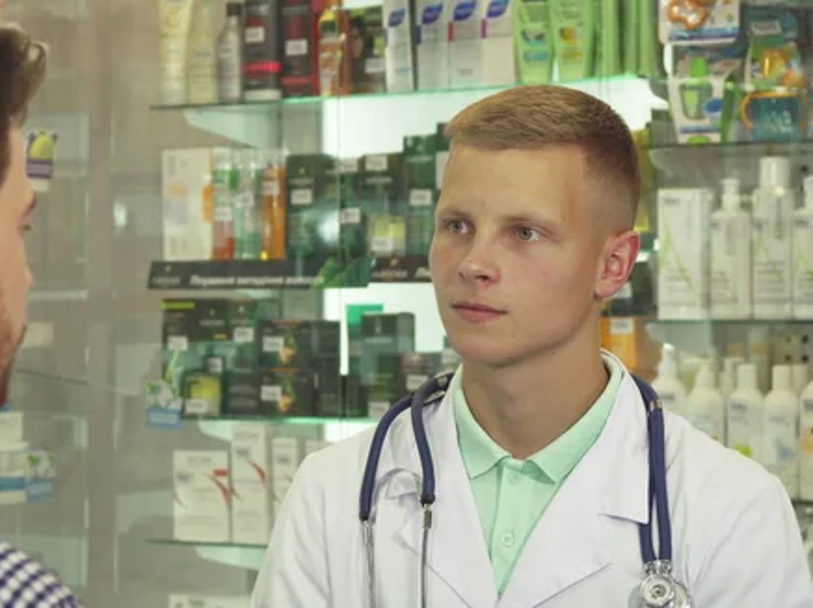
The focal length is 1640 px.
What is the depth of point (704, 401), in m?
4.430
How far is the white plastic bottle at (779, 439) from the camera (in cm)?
435.9
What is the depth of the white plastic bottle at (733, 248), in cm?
443.0
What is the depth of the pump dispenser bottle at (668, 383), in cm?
450.0
